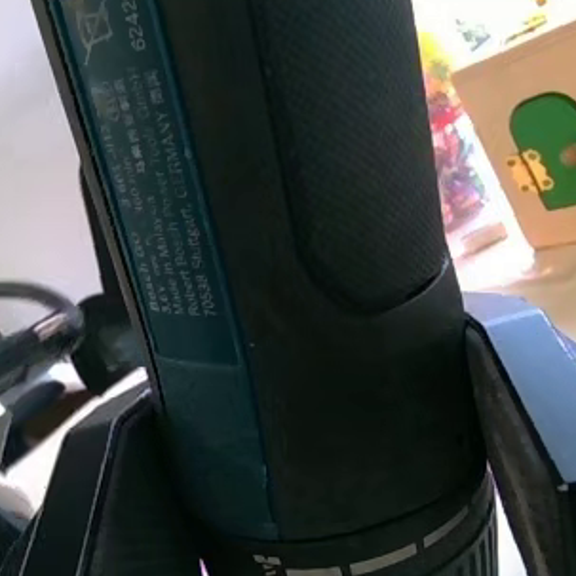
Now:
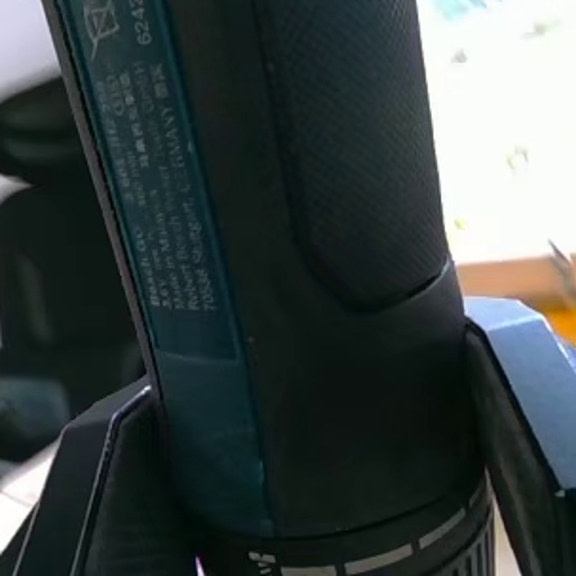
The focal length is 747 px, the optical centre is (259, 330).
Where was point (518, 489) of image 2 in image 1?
on the gripper
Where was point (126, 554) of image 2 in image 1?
on the gripper
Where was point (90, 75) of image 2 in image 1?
on the gripper
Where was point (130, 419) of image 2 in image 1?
on the gripper
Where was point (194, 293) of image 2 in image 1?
on the gripper
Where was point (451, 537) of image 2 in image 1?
on the gripper
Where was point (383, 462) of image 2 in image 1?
on the gripper
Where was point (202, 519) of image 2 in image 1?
on the gripper
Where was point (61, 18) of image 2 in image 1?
on the gripper
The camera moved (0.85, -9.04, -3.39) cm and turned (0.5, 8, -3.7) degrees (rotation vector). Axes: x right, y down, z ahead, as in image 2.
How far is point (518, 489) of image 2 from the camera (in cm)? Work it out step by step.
In image 1: it moves with the camera, so can't triangulate
Depth by eye ≈ 7.2 cm
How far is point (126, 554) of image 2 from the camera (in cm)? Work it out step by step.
In image 1: it moves with the camera, so can't triangulate
Depth by eye ≈ 7.0 cm
